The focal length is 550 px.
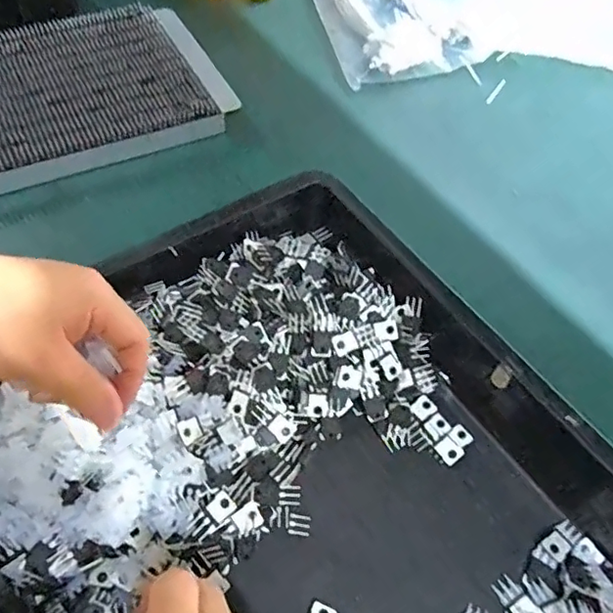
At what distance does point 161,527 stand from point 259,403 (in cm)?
10.9

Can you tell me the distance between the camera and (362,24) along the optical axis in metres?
0.74

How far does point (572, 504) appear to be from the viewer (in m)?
0.41

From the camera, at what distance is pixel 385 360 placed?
429 mm

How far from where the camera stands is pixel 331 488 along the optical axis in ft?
1.30

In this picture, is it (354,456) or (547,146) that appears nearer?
(354,456)

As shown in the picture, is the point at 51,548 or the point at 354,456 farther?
the point at 354,456

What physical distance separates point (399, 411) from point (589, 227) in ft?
1.31

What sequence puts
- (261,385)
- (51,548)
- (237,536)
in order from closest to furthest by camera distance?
(51,548)
(237,536)
(261,385)

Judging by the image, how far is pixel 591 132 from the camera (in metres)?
0.72

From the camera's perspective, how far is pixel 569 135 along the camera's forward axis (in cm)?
71.4

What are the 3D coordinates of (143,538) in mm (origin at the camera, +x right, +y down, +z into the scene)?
(-105, 148, 341)

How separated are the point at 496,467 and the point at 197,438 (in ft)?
0.73

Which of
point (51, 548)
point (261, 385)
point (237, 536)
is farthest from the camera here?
point (261, 385)

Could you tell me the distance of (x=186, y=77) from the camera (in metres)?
0.61

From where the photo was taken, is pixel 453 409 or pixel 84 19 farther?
pixel 84 19

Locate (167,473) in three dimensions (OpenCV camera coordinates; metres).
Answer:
(-0.091, 0.109, 0.349)

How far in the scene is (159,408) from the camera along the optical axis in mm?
371

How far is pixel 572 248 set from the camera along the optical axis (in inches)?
26.60

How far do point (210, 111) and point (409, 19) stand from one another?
28.8 centimetres

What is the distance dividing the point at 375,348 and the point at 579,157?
44.3cm

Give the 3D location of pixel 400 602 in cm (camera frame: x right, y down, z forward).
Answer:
(6.0, 19.5, 36.1)

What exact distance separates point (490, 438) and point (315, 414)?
13.5 centimetres
